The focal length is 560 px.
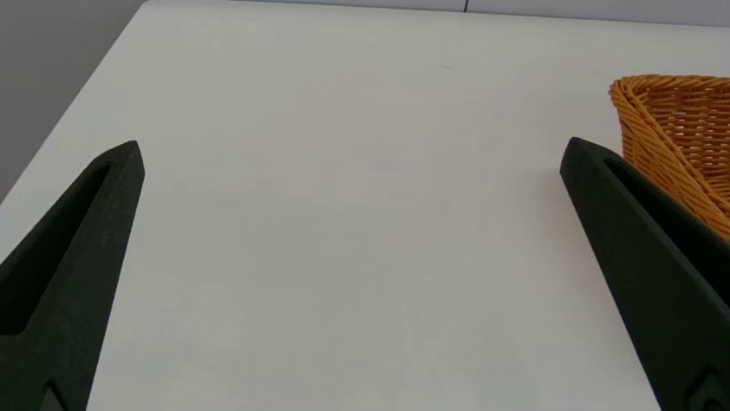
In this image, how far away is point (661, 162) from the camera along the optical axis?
1.217 ft

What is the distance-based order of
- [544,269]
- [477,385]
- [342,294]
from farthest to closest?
[544,269] → [342,294] → [477,385]

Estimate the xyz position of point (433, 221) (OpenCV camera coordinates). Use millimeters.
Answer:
(51, 12, 434)

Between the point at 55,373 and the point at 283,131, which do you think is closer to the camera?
the point at 55,373

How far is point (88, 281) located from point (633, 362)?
1.159ft

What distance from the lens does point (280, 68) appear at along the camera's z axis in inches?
22.81

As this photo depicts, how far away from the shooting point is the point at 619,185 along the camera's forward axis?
4.24 inches

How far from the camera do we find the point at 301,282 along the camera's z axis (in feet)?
1.230

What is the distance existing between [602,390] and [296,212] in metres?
0.231

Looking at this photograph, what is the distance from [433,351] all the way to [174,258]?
0.595 feet

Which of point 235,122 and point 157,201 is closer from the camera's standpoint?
point 157,201

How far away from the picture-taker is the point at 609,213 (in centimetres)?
11.0

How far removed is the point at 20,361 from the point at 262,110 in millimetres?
467

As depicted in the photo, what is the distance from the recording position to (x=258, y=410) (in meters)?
0.306

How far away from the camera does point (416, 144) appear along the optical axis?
1.658 ft

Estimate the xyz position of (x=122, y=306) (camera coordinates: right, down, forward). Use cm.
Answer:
(-15.3, 6.3, 34.2)

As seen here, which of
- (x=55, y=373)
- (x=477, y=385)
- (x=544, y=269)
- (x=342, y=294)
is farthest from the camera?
(x=544, y=269)

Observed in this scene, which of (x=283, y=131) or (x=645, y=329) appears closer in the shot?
(x=645, y=329)

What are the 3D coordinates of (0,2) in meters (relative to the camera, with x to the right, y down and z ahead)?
(-0.490, -0.273, 0.696)

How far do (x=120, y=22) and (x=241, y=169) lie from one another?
16.39 inches

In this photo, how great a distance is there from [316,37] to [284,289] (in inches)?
14.50

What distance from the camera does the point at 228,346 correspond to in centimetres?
33.2

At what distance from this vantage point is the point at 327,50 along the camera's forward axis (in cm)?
61.9
